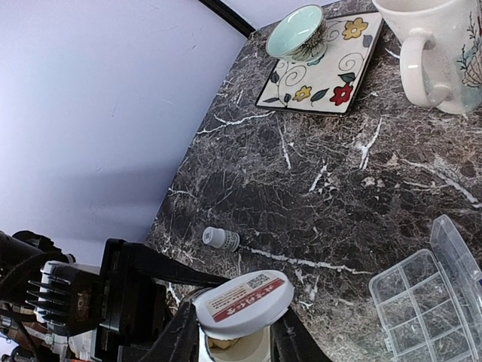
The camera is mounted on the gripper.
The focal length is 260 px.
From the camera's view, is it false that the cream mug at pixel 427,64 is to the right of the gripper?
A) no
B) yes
A) no
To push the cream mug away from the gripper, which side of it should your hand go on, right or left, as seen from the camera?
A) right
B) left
B) left
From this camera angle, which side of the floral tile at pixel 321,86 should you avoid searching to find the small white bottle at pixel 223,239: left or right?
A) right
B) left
A) right
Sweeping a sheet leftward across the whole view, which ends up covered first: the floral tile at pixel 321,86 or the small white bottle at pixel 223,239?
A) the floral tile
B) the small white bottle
A) the floral tile
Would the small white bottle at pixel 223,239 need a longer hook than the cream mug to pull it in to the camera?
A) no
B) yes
B) yes
